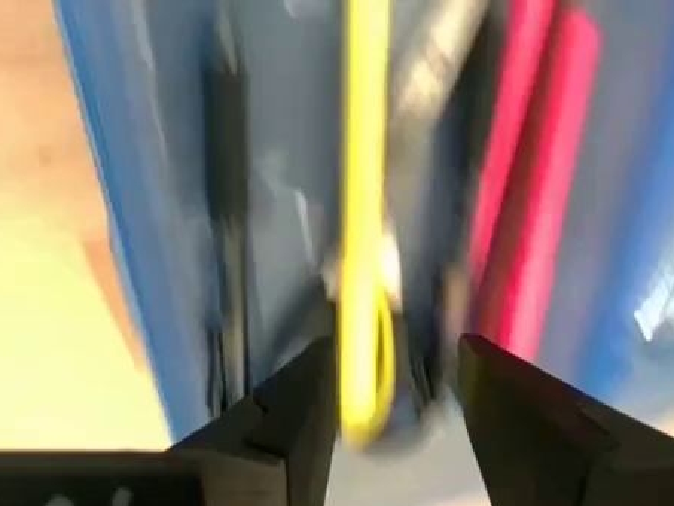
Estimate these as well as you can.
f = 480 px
**gripper to the yellow pen at (366,223) move?? left right up down fwd back**
left: 6 mm; up: 22 mm; forward: 27 mm

